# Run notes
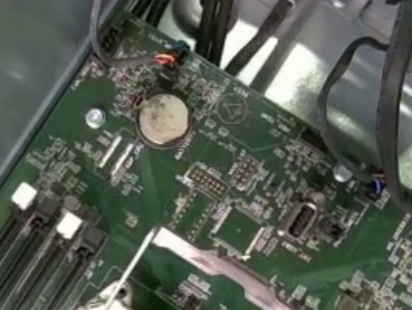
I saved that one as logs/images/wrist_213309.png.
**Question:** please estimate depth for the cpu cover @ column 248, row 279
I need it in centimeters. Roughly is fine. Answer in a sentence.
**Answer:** From the viewpoint of this photo, the cpu cover @ column 248, row 279 is 24 cm away.

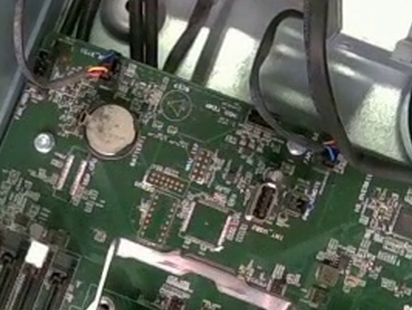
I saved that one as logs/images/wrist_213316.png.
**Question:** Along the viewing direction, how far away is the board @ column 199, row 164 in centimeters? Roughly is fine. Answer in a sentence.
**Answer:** The depth at the board @ column 199, row 164 is 25 cm.

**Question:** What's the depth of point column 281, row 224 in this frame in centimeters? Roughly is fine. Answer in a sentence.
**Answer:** Point column 281, row 224 sits 24 cm from the camera.

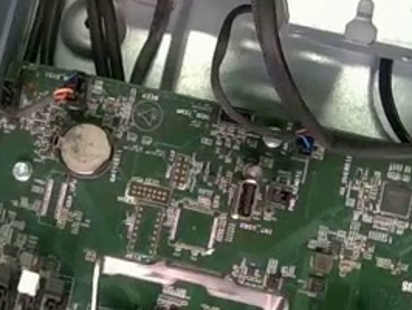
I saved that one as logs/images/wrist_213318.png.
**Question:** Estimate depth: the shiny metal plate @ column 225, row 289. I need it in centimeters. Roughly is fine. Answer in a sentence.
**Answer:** Seen from the camera, the shiny metal plate @ column 225, row 289 lies at a depth of 24 cm.

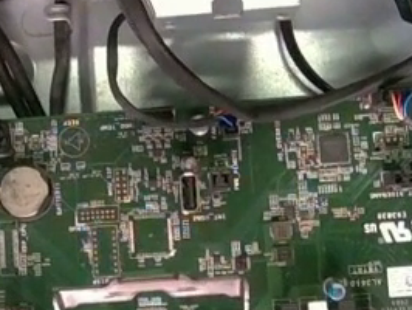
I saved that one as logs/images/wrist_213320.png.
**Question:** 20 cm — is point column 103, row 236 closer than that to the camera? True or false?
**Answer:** false

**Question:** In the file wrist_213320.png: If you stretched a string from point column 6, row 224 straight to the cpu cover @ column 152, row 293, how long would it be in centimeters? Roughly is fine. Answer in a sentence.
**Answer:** As the crow flies, point column 6, row 224 to the cpu cover @ column 152, row 293 is 6 cm.

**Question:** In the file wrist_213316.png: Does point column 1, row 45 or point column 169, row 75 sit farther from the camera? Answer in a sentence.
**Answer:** Comparing how far point column 1, row 45 and point column 169, row 75 are from the camera, the farther is point column 169, row 75.

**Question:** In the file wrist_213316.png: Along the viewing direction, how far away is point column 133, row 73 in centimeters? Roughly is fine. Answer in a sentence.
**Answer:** In camera coordinates, point column 133, row 73 has a depth of 25 cm.

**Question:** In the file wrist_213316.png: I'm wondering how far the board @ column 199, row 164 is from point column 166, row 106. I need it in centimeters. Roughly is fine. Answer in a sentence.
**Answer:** The estimated distance from the board @ column 199, row 164 to point column 166, row 106 is 3 cm.

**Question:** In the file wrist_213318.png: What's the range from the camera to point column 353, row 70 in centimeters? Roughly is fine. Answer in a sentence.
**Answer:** The range from the camera to point column 353, row 70 is 26 cm.

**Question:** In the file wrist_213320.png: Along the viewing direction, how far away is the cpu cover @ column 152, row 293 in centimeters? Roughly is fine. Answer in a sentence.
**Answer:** The cpu cover @ column 152, row 293 has a depth from the camera of 24 cm.

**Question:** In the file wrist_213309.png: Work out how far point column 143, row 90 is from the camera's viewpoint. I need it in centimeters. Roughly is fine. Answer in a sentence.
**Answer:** The depth at point column 143, row 90 is 25 cm.

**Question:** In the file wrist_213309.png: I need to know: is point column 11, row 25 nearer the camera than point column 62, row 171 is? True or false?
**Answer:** true

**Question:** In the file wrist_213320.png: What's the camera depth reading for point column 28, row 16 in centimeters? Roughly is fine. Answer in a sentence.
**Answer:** The camera is separated from point column 28, row 16 by 26 cm.

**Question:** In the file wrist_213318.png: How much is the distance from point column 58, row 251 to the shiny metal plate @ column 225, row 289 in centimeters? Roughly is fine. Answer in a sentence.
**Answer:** The direct distance between point column 58, row 251 and the shiny metal plate @ column 225, row 289 works out to 7 cm.

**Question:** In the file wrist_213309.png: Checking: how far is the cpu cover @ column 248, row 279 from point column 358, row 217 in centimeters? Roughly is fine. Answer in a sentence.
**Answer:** The distance from the cpu cover @ column 248, row 279 to point column 358, row 217 is 5 cm.

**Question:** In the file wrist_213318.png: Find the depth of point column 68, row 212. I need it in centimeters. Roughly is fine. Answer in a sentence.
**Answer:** In camera coordinates, point column 68, row 212 has a depth of 24 cm.

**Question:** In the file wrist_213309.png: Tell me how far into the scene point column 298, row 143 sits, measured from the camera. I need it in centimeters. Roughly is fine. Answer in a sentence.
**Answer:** The depth of point column 298, row 143 is 25 cm.

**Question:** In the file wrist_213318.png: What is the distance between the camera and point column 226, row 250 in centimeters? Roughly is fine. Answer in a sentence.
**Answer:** The depth of point column 226, row 250 is 24 cm.

